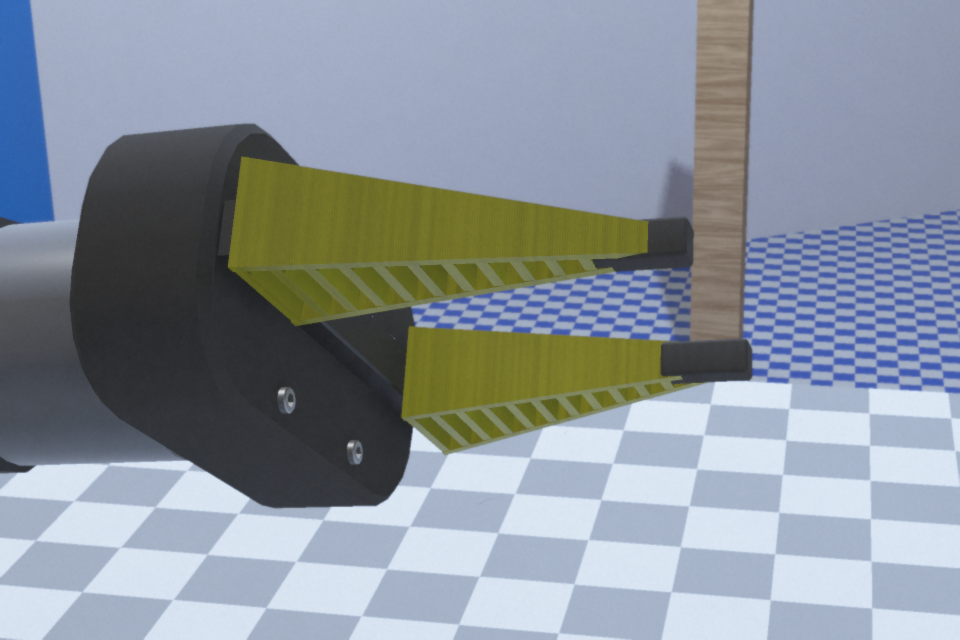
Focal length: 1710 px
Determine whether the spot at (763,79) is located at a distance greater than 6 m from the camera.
no

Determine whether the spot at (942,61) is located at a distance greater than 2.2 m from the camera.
yes

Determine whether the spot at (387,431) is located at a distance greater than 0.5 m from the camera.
no

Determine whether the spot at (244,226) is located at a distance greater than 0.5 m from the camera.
no

